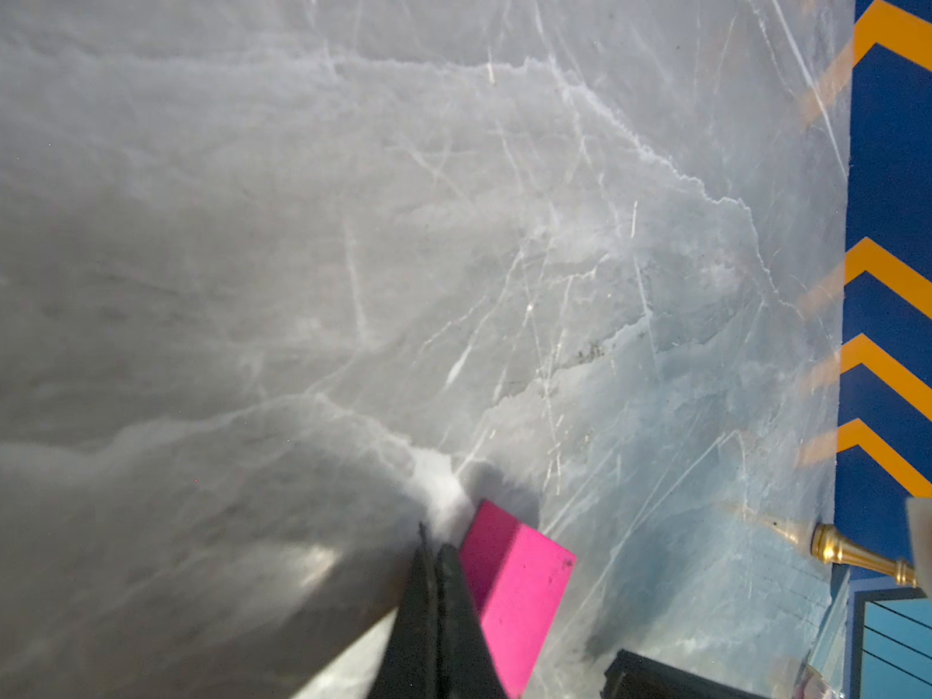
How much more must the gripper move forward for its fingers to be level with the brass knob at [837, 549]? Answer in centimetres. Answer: 15.0 centimetres
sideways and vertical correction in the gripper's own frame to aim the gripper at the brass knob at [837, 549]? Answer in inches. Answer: right 12.7 inches / down 7.6 inches
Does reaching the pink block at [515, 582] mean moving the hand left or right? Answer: right
